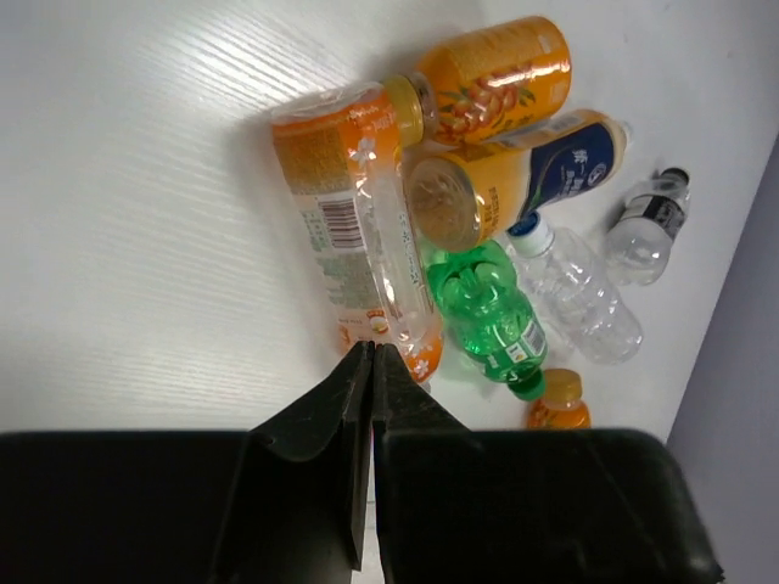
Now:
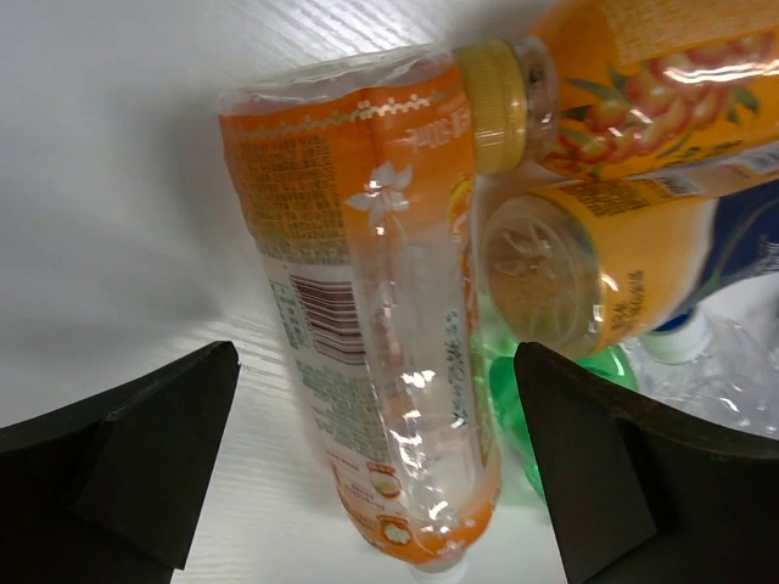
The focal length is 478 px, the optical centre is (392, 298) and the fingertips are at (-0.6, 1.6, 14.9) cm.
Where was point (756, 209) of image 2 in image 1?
[554, 153]
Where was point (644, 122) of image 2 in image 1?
[480, 109]
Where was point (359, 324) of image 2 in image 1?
[358, 222]
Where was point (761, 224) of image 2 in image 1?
[558, 161]
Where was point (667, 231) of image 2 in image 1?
[506, 167]
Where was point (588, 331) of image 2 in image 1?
[473, 229]
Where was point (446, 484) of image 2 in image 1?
[412, 319]
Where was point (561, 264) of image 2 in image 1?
[454, 193]
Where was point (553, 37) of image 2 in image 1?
[427, 71]
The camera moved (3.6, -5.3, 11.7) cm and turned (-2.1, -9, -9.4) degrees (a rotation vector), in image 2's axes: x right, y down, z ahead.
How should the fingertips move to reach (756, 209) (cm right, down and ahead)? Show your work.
Same point in image 1: (554, 153)
Lens distortion: small
Without the rotation = (554, 153) rotated by (2.1, 9, 9.4) degrees = (671, 160)
Shift in x = 671 - 756 = -85 px
Pixels from centre = 671 - 392 = 279 px
Depth = (focal length × move right - pixels from centre × move ahead) / shift = (478 × 3.6 - 279 × 11.7) / (-85) = (1720.8 - 3264.3) / (-85) = -1543.5 / (-85) = 18.2 cm
Right of the camera ≈ 14.1 cm
Down from the camera ≈ -3.4 cm
From the fingertips = (right, down, depth) - fingertips = (14.1, -3.4, 18.2) - (-0.6, 1.6, 14.9) = (14.7, -5.0, 3.3) cm
Would closing now pinch that exact spot? no
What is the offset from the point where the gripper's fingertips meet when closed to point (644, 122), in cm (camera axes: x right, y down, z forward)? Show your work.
Same point in image 1: (480, 109)
Lens distortion: small
Without the rotation = (480, 109) rotated by (2.1, 9, 9.4) degrees = (596, 103)
Shift in x = 596 - 644 = -48 px
Pixels from centre = 596 - 392 = 204 px
Depth = (focal length × move right - pixels from centre × move ahead) / shift = (478 × 3.6 - 204 × 11.7) / (-48) = (1720.8 - 2386.8) / (-48) = -666 / (-48) = 13.9 cm
Right of the camera = (x - centre x) × depth / focal length = (644 - 392) × 13.9 / 478 = 7.3 cm
Down from the camera = (y - centre y) × depth / focal length = (122 - 298) × 13.9 / 478 = -5.1 cm
From the fingertips = (right, down, depth) - fingertips = (7.3, -5.1, 13.9) - (-0.6, 1.6, 14.9) = (7.9, -6.7, -1.0) cm
Would closing now pinch that exact spot? no
